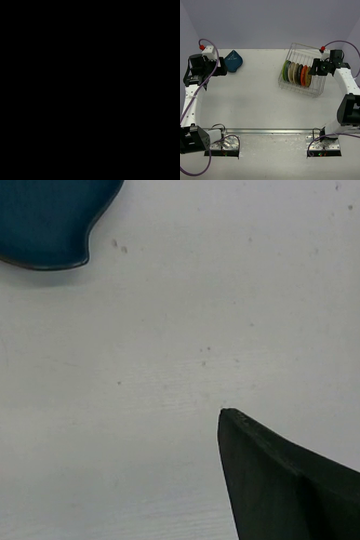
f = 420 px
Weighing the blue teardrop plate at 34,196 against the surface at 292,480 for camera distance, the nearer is the surface at 292,480.
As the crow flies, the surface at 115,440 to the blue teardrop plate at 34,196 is 9.1 in.
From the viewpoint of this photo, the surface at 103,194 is 15.0 in away.
